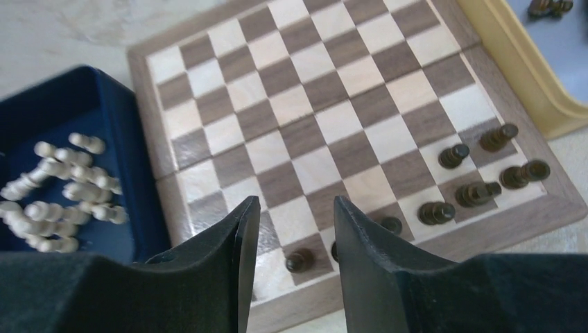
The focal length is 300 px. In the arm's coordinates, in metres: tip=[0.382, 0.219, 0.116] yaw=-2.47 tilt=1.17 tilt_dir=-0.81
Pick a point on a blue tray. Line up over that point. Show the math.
Blue tray: at (80, 103)
Where the gripper would land: (318, 218)
Offset right in the image ≈ -0.233 m
Offset up in the image ≈ 0.115 m
Image right, in the arm's axes = (cos(yaw), sin(yaw)) = (cos(-2.47), sin(-2.47)) = (-0.783, -0.622)
Image up, in the arm's axes = (-sin(yaw), cos(yaw)) = (0.622, -0.783)
Move = offset right × image right + offset up × image up = -0.233 × (-0.783, -0.622) + 0.115 × (0.622, -0.783) = (0.254, 0.055) m
Goal = tip + move = (0.382, 0.219) + (0.254, 0.055) = (0.636, 0.274) m
Distance to move = √(0.254² + 0.055²) = 0.260 m
Lined up before moving (within 0.02 m)? 0.260 ≥ 0.02, so no
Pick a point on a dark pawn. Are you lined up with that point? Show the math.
Dark pawn: at (495, 139)
Where the gripper would land: (318, 218)
Offset right in the image ≈ 0.122 m
Offset up in the image ≈ 0.050 m
Image right, in the arm's axes = (cos(yaw), sin(yaw)) = (cos(-2.47), sin(-2.47)) = (-0.783, -0.622)
Image up, in the arm's axes = (-sin(yaw), cos(yaw)) = (0.622, -0.783)
Move = offset right × image right + offset up × image up = 0.122 × (-0.783, -0.622) + 0.050 × (0.622, -0.783) = (-0.064, -0.115) m
Goal = tip + move = (0.382, 0.219) + (-0.064, -0.115) = (0.318, 0.104) m
Distance to move = √((-0.064)² + (-0.115)²) = 0.132 m
Lined up (within 0.02 m)? 0.132 ≥ 0.02, so no
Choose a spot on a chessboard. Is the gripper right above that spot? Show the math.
Chessboard: at (309, 97)
Where the gripper would land: (318, 218)
Offset right in the image ≈ -0.006 m
Offset up in the image ≈ 0.099 m
Image right, in the arm's axes = (cos(yaw), sin(yaw)) = (cos(-2.47), sin(-2.47)) = (-0.783, -0.622)
Image up, in the arm's axes = (-sin(yaw), cos(yaw)) = (0.622, -0.783)
Move = offset right × image right + offset up × image up = -0.006 × (-0.783, -0.622) + 0.099 × (0.622, -0.783) = (0.066, -0.074) m
Goal = tip + move = (0.382, 0.219) + (0.066, -0.074) = (0.448, 0.145) m
Distance to move = √(0.066² + (-0.074)²) = 0.099 m
Lined up (within 0.02 m)? 0.099 ≥ 0.02, so no
